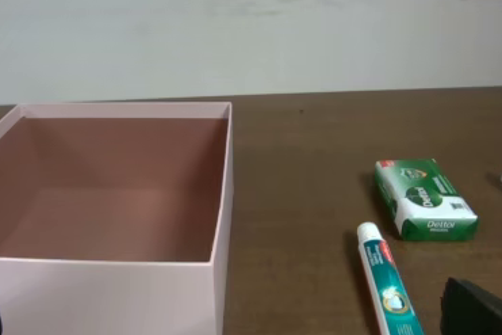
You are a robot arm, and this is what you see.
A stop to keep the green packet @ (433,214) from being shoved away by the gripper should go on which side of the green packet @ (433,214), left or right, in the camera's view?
right

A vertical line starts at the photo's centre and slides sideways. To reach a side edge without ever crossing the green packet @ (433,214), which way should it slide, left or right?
left

